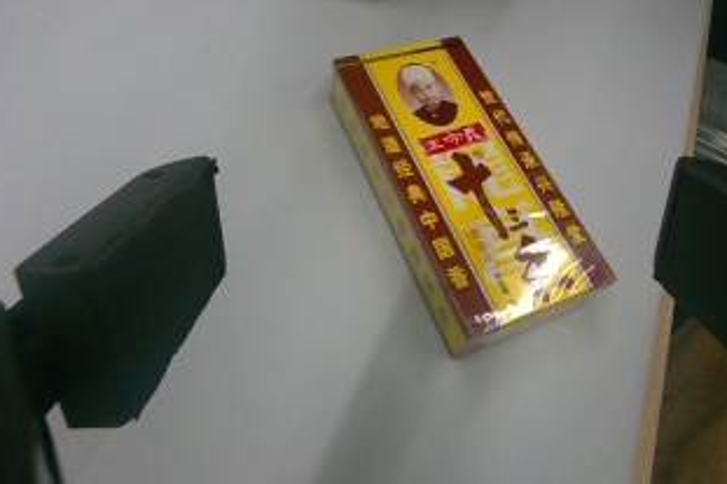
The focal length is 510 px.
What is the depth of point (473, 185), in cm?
18.0
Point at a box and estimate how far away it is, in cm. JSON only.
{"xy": [501, 253], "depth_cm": 16.9}
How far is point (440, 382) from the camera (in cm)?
16.5
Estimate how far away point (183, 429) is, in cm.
14.4
